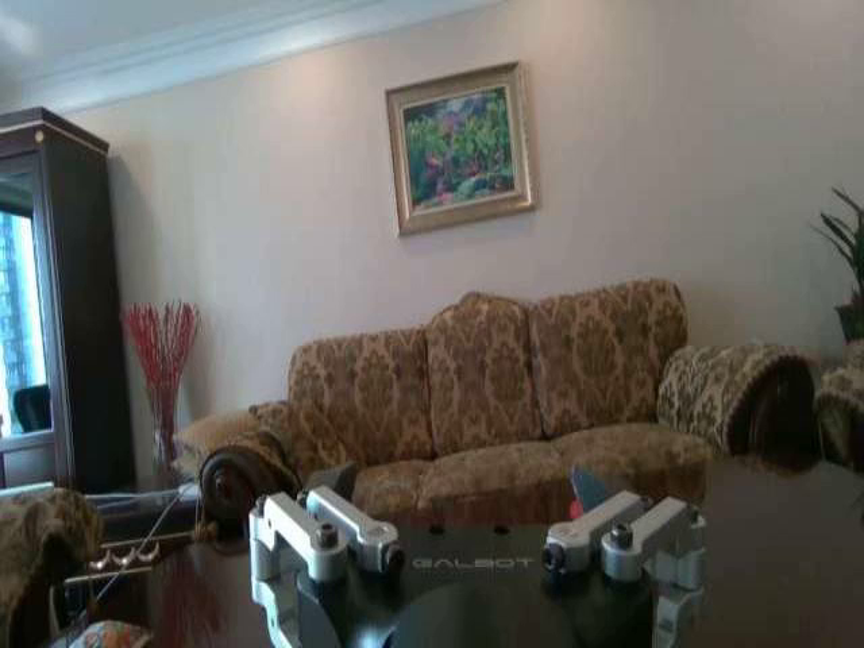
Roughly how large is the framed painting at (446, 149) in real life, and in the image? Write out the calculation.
True size ≈ 78.0 cm
Opposite edges: (393, 154), (527, 142)
Size in the image = √((527 - 393)² + (154 - 142)²) = 135 px
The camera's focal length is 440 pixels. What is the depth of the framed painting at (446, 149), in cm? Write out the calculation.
Depth = focal length · true size / size in the image = 440 · 78.0 / 135 = 254.2 cm
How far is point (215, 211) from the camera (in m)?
2.704
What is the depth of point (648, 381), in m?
2.063
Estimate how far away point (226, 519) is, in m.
1.711
